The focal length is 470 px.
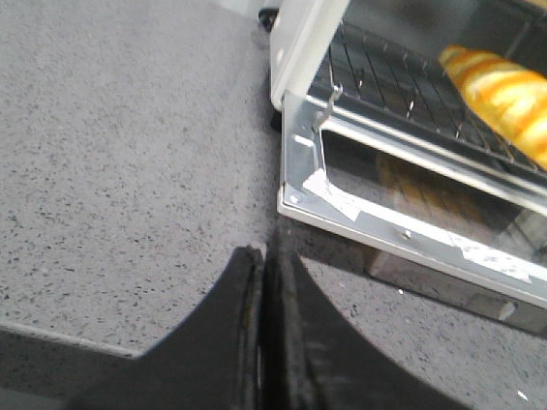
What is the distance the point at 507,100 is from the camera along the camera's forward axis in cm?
38.8

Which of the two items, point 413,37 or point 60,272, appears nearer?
point 60,272

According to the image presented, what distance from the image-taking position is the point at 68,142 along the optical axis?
29.3 centimetres

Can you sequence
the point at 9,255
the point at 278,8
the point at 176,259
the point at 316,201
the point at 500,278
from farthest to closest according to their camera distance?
the point at 278,8
the point at 500,278
the point at 316,201
the point at 176,259
the point at 9,255

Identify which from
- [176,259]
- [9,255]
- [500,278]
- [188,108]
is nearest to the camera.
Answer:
[9,255]

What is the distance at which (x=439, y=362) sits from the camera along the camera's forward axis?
0.27 metres

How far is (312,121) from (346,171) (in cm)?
6.5

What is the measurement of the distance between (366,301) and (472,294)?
75 millimetres

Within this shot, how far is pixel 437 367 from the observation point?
10.48 inches

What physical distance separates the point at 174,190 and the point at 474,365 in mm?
204

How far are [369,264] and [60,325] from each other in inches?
7.25

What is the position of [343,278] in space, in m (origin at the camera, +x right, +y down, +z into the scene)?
(0.043, 0.045, 0.295)

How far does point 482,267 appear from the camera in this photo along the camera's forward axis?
0.31 meters

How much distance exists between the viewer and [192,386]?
0.06 meters

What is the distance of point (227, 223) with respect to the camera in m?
0.29

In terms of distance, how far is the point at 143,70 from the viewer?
0.42m

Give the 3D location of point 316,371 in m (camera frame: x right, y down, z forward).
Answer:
(0.006, 0.023, 0.067)

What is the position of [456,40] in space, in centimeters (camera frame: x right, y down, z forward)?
(22.5, -20.3, 57.9)

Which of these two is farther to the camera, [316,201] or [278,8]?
[278,8]

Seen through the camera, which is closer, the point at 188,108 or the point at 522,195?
the point at 188,108

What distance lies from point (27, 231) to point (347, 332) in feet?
0.63

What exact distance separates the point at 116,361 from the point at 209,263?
0.245 ft

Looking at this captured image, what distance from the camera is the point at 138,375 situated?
2.53 inches
